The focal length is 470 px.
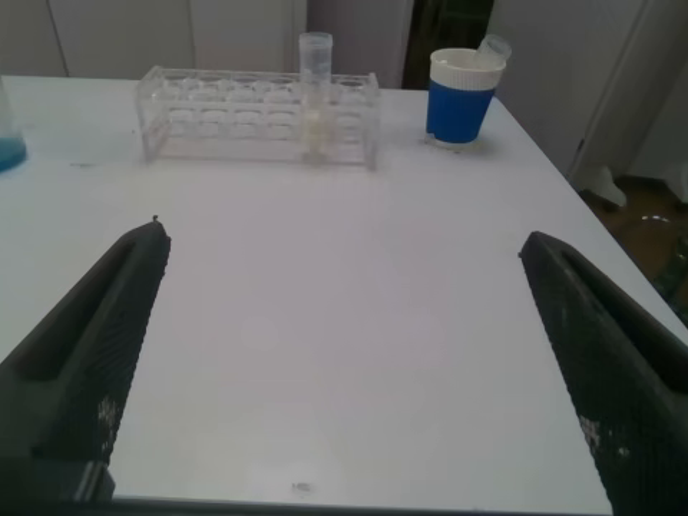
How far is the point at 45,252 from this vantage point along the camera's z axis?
348 mm

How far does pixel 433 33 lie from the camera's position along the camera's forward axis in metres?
2.587

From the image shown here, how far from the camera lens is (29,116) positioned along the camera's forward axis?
1.754ft

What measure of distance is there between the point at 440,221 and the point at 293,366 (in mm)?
203

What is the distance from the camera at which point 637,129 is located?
1815 millimetres

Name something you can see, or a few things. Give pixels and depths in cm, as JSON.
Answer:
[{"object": "white tube", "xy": [316, 103], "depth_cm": 46.4}]

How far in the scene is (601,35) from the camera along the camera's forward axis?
1.428m

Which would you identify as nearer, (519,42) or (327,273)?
(327,273)

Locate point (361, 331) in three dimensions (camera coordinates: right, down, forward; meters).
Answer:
(0.011, 0.050, 0.316)

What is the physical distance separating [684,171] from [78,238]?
7.112 ft

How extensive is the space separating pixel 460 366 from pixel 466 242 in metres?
0.133

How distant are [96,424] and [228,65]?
1298 millimetres

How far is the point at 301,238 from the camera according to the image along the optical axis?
1.275ft

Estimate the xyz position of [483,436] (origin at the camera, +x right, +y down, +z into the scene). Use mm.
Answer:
(78, 100, 266)

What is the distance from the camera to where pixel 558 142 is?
1642 mm

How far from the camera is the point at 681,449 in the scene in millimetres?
70

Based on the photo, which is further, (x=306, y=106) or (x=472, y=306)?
(x=306, y=106)

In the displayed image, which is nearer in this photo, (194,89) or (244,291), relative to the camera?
(244,291)
